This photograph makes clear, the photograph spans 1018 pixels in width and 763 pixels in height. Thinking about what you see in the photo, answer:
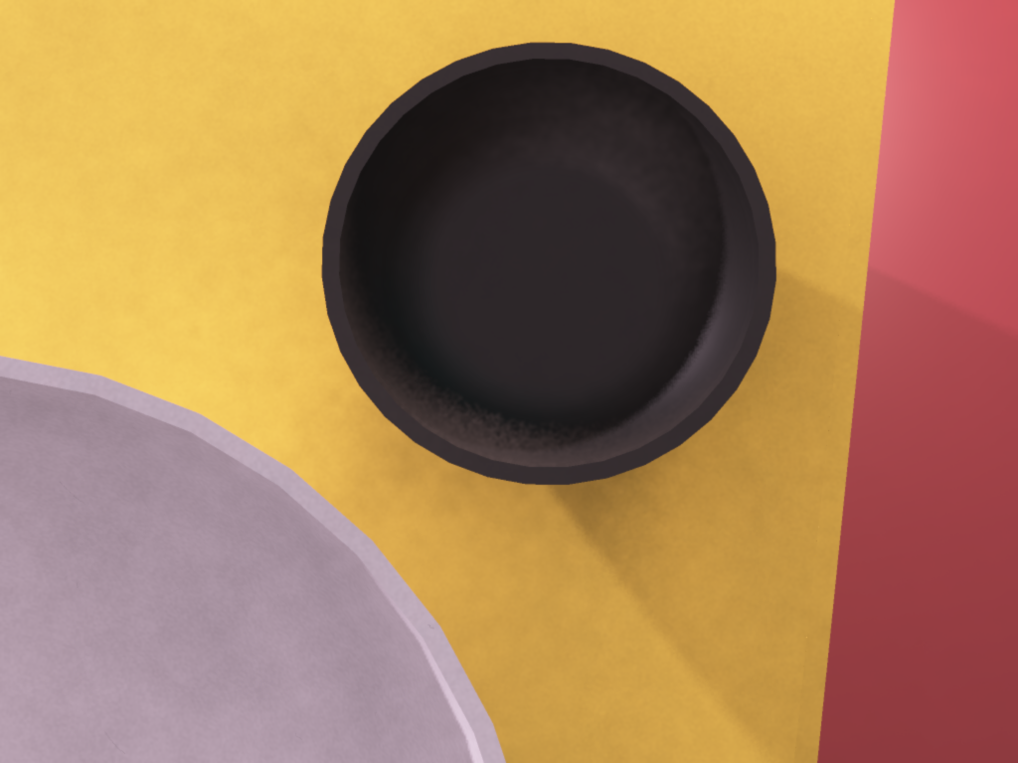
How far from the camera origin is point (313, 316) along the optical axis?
0.360 meters

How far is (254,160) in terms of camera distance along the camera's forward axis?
36.5 centimetres

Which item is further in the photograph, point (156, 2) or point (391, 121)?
point (156, 2)

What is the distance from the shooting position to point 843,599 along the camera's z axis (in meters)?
0.794

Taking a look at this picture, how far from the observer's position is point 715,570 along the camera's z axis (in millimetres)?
352

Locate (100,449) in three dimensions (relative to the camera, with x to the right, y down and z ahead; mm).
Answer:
(-64, 11, 311)

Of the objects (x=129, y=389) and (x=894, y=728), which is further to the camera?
(x=894, y=728)

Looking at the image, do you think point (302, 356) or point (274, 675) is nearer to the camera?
point (274, 675)

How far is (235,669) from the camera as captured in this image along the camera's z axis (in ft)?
1.097

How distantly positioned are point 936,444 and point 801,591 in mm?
469

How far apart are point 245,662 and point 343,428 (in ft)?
0.156

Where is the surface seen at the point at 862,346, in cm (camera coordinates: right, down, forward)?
(14.4, -1.4, 81.2)

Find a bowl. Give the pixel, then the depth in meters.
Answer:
(549, 263), 0.358 meters

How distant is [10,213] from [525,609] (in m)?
0.118

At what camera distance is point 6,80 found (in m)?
0.368

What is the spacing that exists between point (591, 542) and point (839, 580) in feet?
1.511

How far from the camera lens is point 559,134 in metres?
0.358

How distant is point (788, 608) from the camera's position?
351 mm
